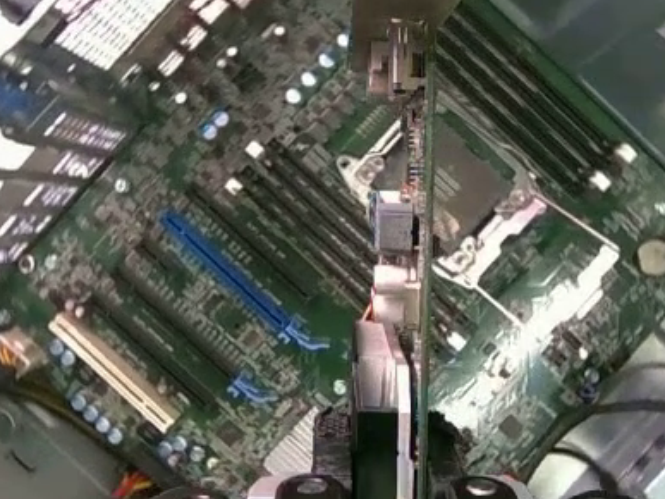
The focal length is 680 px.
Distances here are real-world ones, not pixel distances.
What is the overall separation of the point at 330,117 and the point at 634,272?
7.43 inches

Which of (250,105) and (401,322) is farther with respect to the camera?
(250,105)

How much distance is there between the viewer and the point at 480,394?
14.88 inches

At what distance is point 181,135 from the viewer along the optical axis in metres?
0.375

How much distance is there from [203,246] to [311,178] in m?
0.069

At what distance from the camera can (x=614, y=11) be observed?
0.887 feet

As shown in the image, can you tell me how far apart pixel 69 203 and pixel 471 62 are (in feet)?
0.770

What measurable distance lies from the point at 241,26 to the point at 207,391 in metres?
0.203

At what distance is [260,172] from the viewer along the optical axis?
37.1 centimetres

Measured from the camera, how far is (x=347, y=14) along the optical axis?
14.51 inches

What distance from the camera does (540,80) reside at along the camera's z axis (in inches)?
14.26

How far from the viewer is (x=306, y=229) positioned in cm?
37.3

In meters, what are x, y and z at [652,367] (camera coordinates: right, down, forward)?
(0.182, 0.067, 0.380)

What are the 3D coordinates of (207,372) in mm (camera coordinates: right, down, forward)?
(-70, 68, 382)

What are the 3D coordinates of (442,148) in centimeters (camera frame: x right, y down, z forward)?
(6.0, -5.5, 36.9)

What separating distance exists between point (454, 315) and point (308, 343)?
3.17 inches

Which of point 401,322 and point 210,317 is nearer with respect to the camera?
point 401,322

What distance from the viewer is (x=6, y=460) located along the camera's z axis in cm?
32.3

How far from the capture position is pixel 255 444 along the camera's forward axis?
0.383 m

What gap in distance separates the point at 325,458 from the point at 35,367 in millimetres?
299

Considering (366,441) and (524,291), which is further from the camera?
(524,291)
